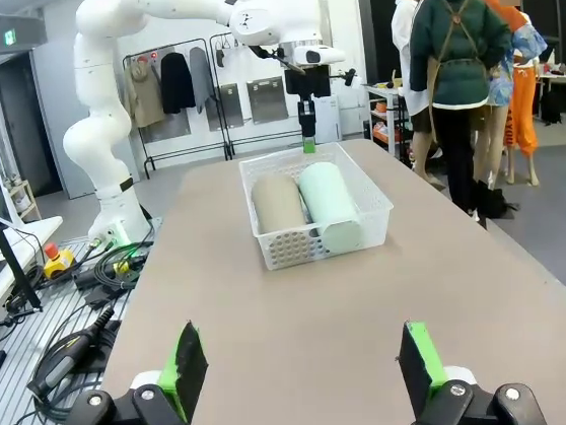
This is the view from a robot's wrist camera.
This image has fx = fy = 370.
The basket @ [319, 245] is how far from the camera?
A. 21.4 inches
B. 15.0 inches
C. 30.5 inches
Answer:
A
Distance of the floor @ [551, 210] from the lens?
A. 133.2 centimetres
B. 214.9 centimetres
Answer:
B
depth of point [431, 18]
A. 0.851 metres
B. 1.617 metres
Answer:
B
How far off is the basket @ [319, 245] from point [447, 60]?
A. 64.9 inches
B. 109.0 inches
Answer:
A
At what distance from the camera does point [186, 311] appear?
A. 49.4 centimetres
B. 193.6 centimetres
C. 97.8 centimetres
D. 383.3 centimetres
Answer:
A
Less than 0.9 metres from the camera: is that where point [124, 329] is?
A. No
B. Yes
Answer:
B
